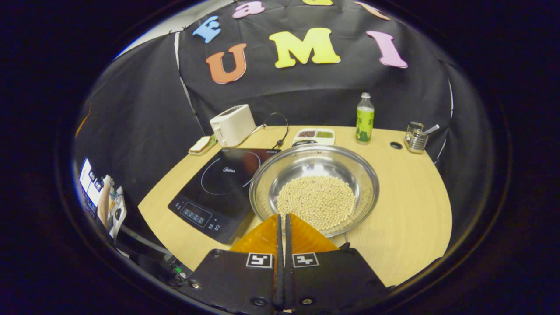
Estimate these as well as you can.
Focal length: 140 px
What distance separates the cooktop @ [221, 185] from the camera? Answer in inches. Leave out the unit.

14.2

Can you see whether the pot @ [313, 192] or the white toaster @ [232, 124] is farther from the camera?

white toaster

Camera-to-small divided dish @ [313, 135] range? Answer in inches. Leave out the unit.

22.9

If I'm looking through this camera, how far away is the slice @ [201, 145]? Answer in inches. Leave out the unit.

26.4

